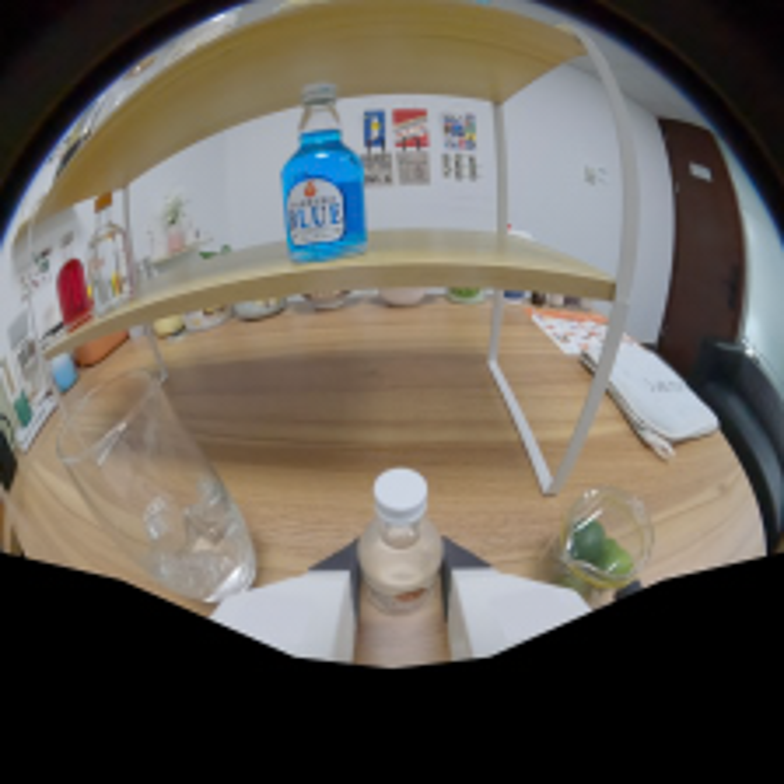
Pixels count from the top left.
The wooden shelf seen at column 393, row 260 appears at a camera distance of 0.116 m.
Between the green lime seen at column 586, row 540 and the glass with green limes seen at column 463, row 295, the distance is 0.495 m.
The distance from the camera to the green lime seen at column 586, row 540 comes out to 0.117 m.
